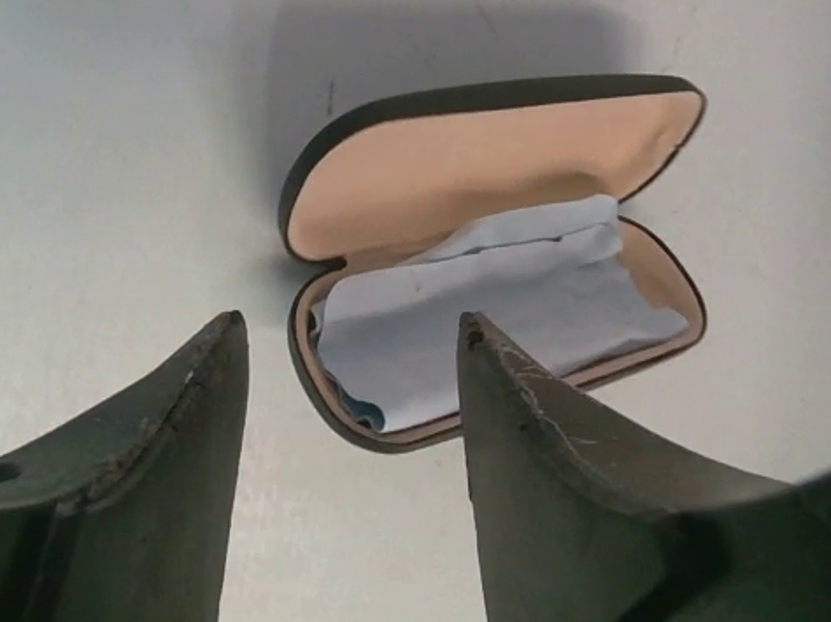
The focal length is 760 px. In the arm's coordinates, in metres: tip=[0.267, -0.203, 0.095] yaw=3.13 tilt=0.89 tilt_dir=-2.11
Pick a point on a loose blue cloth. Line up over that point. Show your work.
Loose blue cloth: at (412, 330)
Spot straight below the gripper: (200, 267)
Error right in the image ≈ 0.062 m
Error up in the image ≈ -0.023 m
Image right, in the arm's axes = (cos(yaw), sin(yaw)) = (cos(3.13), sin(3.13)) = (-1.000, 0.012)
Image up, in the arm's axes = (-sin(yaw), cos(yaw)) = (-0.012, -1.000)
Move = error right * image right + error up * image up = 0.062 * (-1.000, 0.012) + (-0.023) * (-0.012, -1.000) = (-0.062, 0.024) m
Target = tip + move = (0.267, -0.203) + (-0.062, 0.024) = (0.205, -0.179) m
Distance to move = sqrt((-0.062)^2 + 0.024^2) = 0.066 m
Lined up already (within 0.02 m)? 0.066 >= 0.02, so no
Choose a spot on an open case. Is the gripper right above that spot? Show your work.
Open case: at (490, 258)
Spot straight below the gripper: (200, 267)
Error right in the image ≈ 0.095 m
Error up in the image ≈ -0.003 m
Image right, in the arm's axes = (cos(yaw), sin(yaw)) = (cos(3.13), sin(3.13)) = (-1.000, 0.012)
Image up, in the arm's axes = (-sin(yaw), cos(yaw)) = (-0.012, -1.000)
Move = error right * image right + error up * image up = 0.095 * (-1.000, 0.012) + (-0.003) * (-0.012, -1.000) = (-0.095, 0.004) m
Target = tip + move = (0.267, -0.203) + (-0.095, 0.004) = (0.172, -0.199) m
Distance to move = sqrt((-0.095)^2 + 0.004^2) = 0.095 m
Lined up (within 0.02 m)? 0.095 >= 0.02, so no
